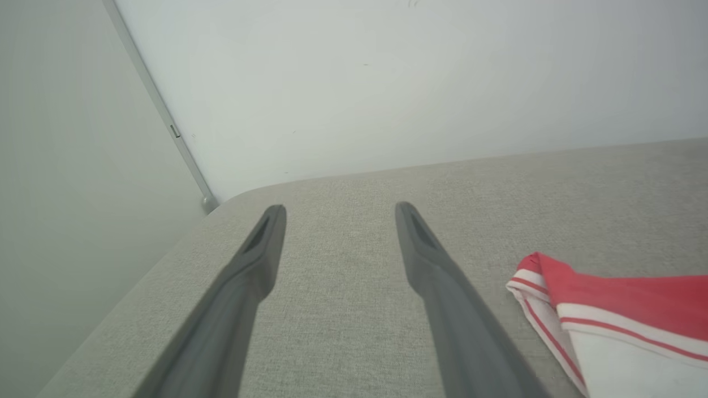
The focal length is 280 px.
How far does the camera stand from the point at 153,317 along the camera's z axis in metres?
0.298

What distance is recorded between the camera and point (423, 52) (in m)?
0.556

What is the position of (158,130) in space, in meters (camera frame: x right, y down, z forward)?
(-0.522, -0.182, 0.723)

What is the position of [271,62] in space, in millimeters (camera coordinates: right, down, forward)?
(-191, -317, 630)

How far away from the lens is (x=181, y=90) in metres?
0.713

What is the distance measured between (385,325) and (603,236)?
0.708 feet

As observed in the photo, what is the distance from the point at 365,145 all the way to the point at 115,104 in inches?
23.40

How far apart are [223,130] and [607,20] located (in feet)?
2.895

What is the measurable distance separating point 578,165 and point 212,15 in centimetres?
75.7

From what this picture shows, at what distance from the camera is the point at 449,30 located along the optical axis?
52.7 cm

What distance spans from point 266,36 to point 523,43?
0.532m

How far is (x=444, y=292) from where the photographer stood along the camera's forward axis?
0.070m

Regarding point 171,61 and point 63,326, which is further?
point 171,61

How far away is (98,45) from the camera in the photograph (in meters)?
0.577

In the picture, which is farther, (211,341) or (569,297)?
(569,297)

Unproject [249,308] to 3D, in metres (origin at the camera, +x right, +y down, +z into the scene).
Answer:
(-0.029, 0.030, 0.076)

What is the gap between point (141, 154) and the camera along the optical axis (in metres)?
0.678

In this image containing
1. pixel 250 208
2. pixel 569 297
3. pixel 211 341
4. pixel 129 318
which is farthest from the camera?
pixel 250 208

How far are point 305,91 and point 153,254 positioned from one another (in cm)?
56.5

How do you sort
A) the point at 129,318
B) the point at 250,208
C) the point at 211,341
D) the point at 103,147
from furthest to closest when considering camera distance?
1. the point at 103,147
2. the point at 250,208
3. the point at 129,318
4. the point at 211,341

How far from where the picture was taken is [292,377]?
20.8cm

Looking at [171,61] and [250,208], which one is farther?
[171,61]

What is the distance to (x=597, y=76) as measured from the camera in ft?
1.695
